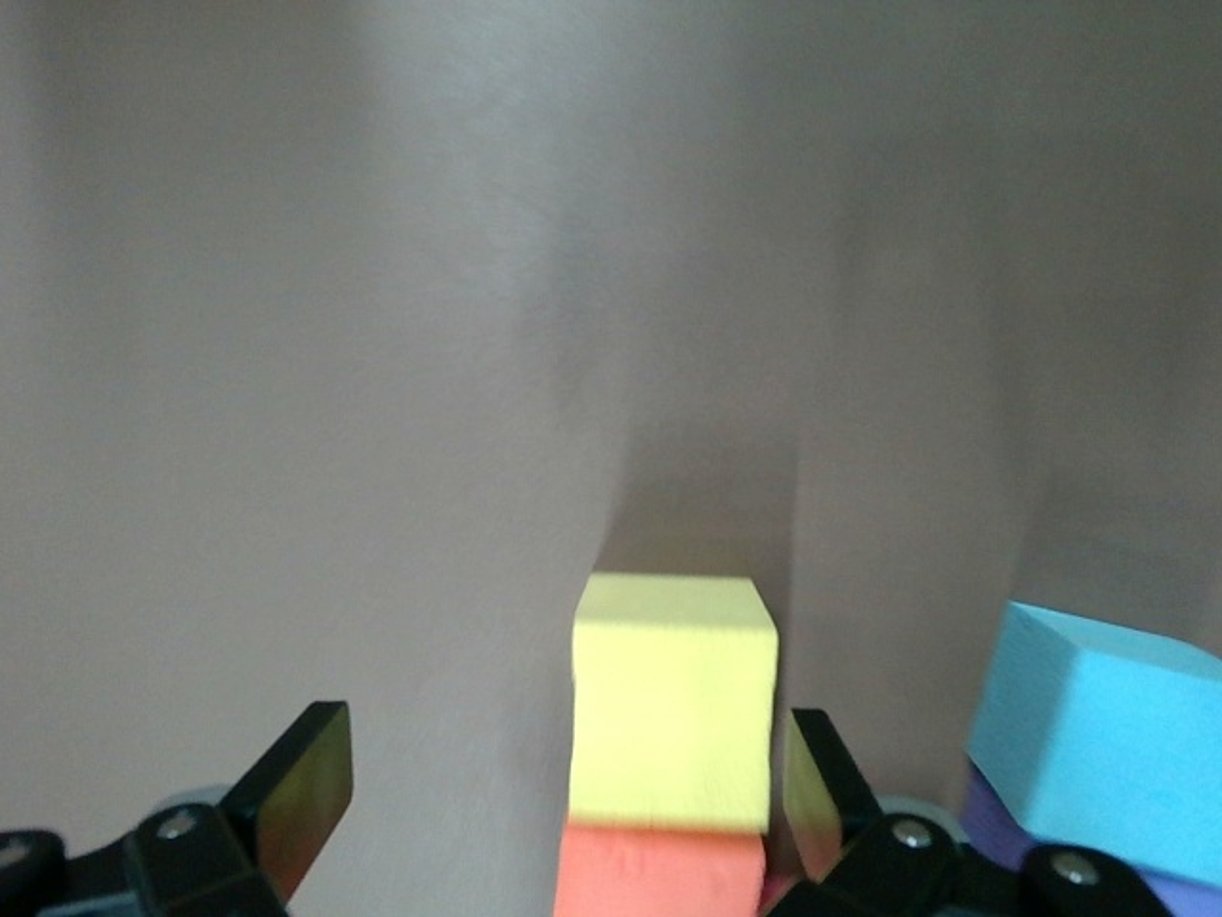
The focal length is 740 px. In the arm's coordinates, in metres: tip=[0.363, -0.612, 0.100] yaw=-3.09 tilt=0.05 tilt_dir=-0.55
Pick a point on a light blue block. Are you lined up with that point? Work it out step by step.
Light blue block: pixel (1096, 734)
Spot straight below the gripper: (587, 677)
Offset right in the picture ≈ 0.145 m
Offset up in the picture ≈ -0.020 m
Picture right, in the arm's axes = (cos(yaw), sin(yaw)) = (cos(-3.09), sin(-3.09)) = (-0.999, -0.052)
Picture up, in the arm's axes = (-sin(yaw), cos(yaw)) = (0.052, -0.999)
Move = offset right × picture right + offset up × picture up = 0.145 × (-0.999, -0.052) + (-0.020) × (0.052, -0.999) = (-0.146, 0.012) m
New position = tip + move = (0.363, -0.612) + (-0.146, 0.012) = (0.217, -0.600) m
Length of the move = √((-0.146)² + 0.012²) = 0.146 m
Lined up (within 0.02 m)? 0.146 ≥ 0.02, so no
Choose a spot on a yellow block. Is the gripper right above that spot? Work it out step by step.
Yellow block: pixel (673, 650)
Spot straight below the gripper: (587, 677)
Offset right in the picture ≈ 0.023 m
Offset up in the picture ≈ 0.008 m
Picture right, in the arm's axes = (cos(yaw), sin(yaw)) = (cos(-3.09), sin(-3.09)) = (-0.999, -0.052)
Picture up, in the arm's axes = (-sin(yaw), cos(yaw)) = (0.052, -0.999)
Move = offset right × picture right + offset up × picture up = 0.023 × (-0.999, -0.052) + 0.008 × (0.052, -0.999) = (-0.023, -0.009) m
New position = tip + move = (0.363, -0.612) + (-0.023, -0.009) = (0.340, -0.621) m
Length of the move = √((-0.023)² + (-0.009)²) = 0.025 m
Lined up (within 0.02 m)? 0.025 ≥ 0.02, so no
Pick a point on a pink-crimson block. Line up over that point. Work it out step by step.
Pink-crimson block: pixel (617, 870)
Spot straight below the gripper: (587, 677)
Offset right in the picture ≈ 0.007 m
Offset up in the picture ≈ -0.056 m
Picture right, in the arm's axes = (cos(yaw), sin(yaw)) = (cos(-3.09), sin(-3.09)) = (-0.999, -0.052)
Picture up, in the arm's axes = (-sin(yaw), cos(yaw)) = (0.052, -0.999)
Move = offset right × picture right + offset up × picture up = 0.007 × (-0.999, -0.052) + (-0.056) × (0.052, -0.999) = (-0.010, 0.056) m
New position = tip + move = (0.363, -0.612) + (-0.010, 0.056) = (0.353, -0.556) m
Length of the move = √((-0.010)² + 0.056²) = 0.057 m
Lined up to begin with (within 0.02 m)? 0.057 ≥ 0.02, so no
